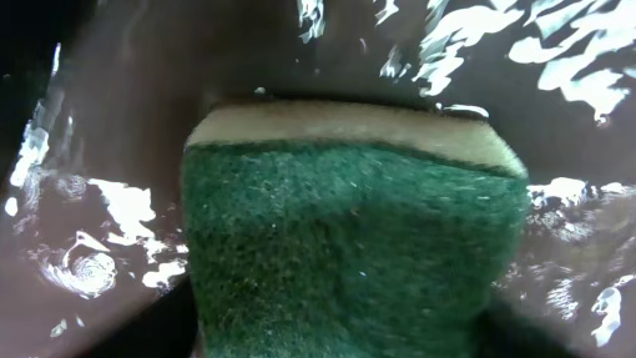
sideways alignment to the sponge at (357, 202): 0.005 m to the right.
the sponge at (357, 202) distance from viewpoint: 0.069 m.
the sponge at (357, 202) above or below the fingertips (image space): Above.
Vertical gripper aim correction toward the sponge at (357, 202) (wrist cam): Up.
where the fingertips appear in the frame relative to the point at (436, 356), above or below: Above.
